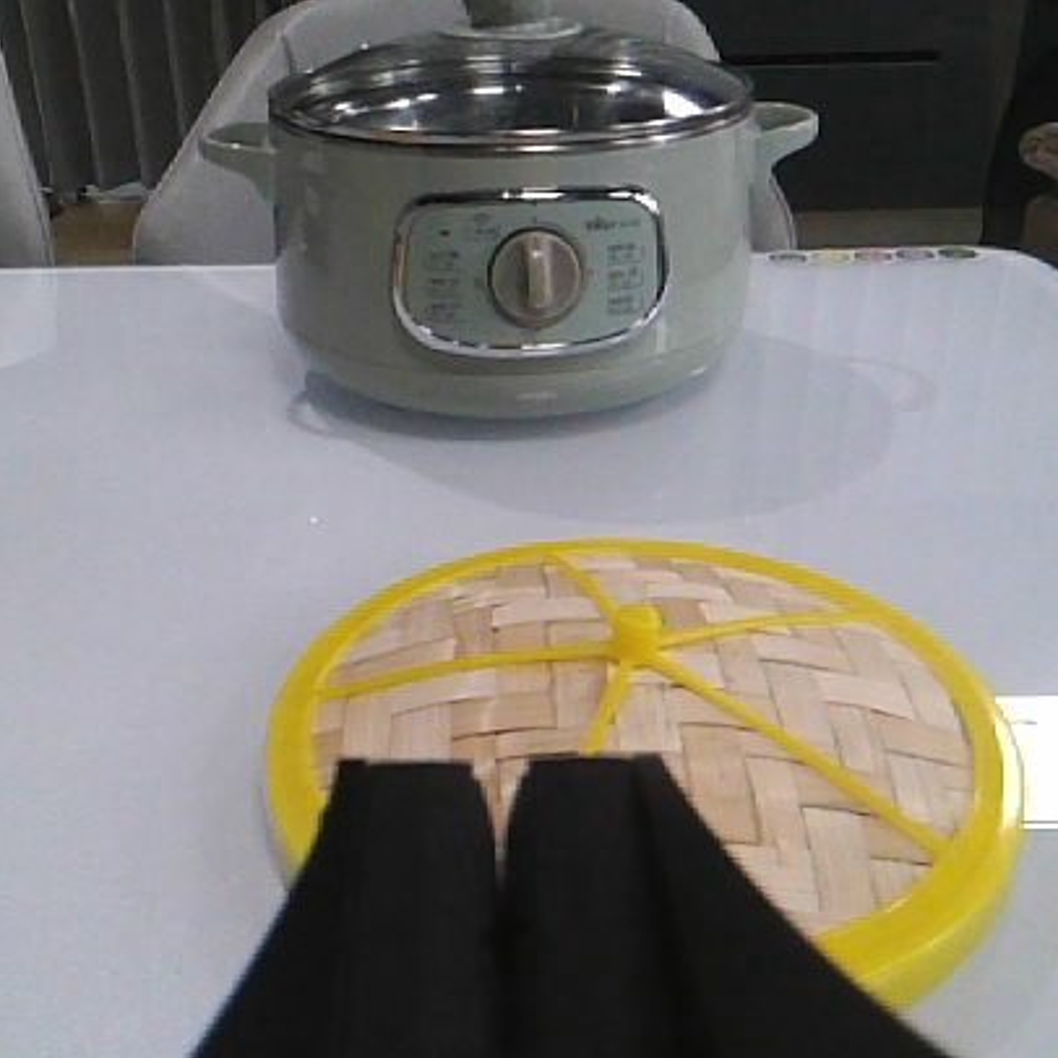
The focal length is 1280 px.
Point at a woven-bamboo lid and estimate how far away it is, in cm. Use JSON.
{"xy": [840, 746], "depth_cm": 35.3}
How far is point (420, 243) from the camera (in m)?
0.55
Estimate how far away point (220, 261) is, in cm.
90.8
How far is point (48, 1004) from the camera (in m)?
0.32
